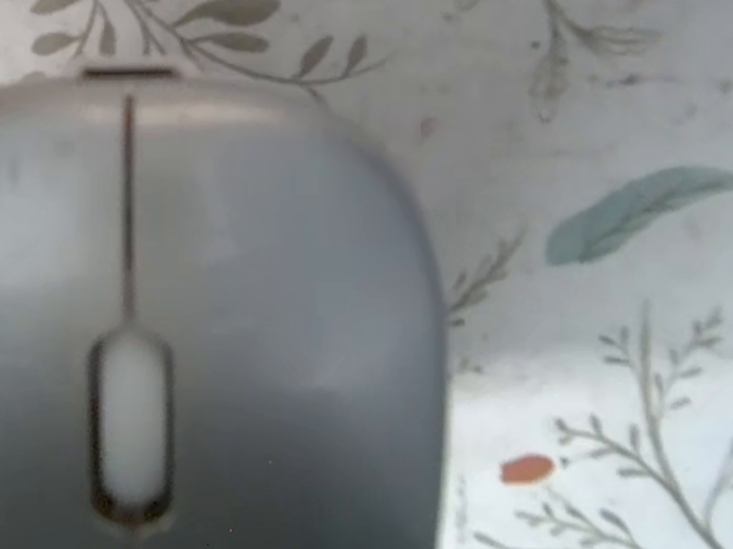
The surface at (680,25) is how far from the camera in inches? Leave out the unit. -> 4.7
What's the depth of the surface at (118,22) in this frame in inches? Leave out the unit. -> 4.0
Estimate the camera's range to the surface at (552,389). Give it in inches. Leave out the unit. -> 5.6
